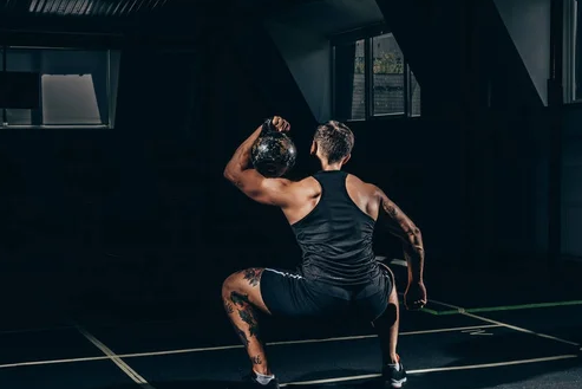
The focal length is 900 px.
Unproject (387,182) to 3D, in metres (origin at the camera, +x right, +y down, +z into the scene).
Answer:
(1.36, -0.17, 12.63)

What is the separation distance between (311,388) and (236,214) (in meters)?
10.0

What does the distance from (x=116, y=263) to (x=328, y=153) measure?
6858mm

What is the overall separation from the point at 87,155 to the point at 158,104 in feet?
6.15

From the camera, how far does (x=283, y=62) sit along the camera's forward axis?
657 inches

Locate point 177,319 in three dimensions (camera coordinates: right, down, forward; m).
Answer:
(-0.90, 0.99, 7.17)

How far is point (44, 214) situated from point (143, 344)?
26.5 feet

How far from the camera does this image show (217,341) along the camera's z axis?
6246mm

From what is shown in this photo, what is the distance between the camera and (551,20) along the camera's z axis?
948 cm

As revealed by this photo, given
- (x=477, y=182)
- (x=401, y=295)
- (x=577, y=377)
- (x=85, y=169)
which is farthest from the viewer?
(x=85, y=169)

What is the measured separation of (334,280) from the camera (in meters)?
4.38

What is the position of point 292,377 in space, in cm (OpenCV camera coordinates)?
(1, 104, 511)

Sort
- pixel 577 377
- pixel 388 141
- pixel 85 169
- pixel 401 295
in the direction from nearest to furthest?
pixel 577 377 < pixel 401 295 < pixel 388 141 < pixel 85 169

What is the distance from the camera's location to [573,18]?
11125 mm

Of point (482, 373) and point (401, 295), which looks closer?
point (482, 373)

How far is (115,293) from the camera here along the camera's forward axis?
8593mm

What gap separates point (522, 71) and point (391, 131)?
127 inches

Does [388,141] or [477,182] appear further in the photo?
[388,141]

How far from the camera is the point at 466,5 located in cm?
1058

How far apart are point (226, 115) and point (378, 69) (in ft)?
12.8

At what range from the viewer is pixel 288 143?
435 centimetres

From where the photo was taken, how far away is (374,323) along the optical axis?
473cm
